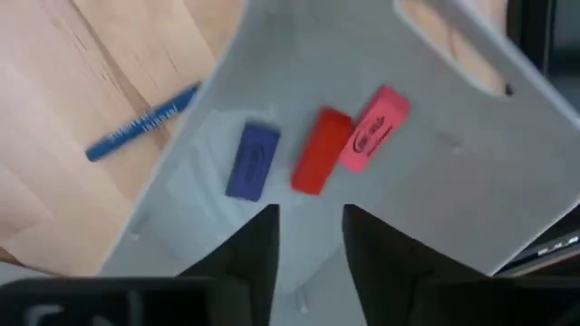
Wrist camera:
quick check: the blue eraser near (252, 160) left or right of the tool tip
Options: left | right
left
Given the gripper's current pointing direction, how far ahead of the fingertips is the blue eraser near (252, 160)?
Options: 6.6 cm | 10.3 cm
6.6 cm
